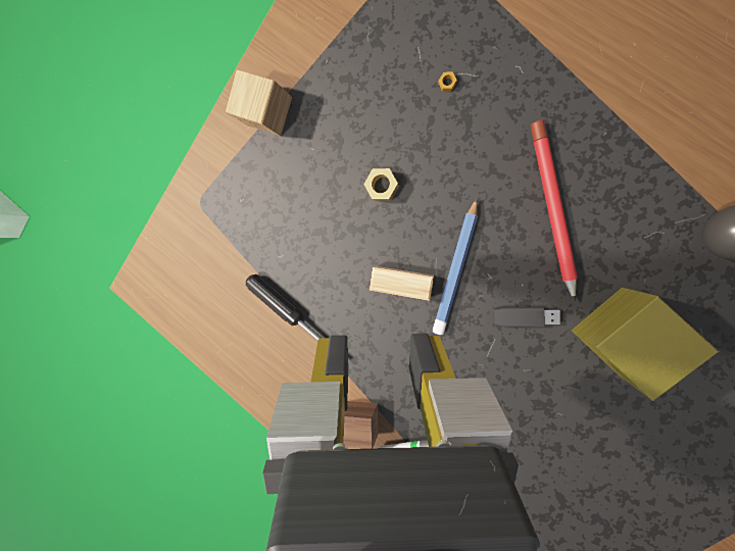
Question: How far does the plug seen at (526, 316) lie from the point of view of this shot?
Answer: It's 30 centimeters away.

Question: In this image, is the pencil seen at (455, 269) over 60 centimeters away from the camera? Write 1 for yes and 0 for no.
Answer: 0

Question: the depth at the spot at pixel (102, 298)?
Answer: That's 122 centimeters.

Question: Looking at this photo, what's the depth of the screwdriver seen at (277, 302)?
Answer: I'd estimate 34 centimeters.

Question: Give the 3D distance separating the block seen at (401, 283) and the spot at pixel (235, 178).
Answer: My estimate is 20 centimeters.

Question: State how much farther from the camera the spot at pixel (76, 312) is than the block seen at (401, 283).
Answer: Roughly 95 centimeters farther from the camera.

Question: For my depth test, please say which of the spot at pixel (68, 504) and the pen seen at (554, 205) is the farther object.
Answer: The spot at pixel (68, 504) is farther.

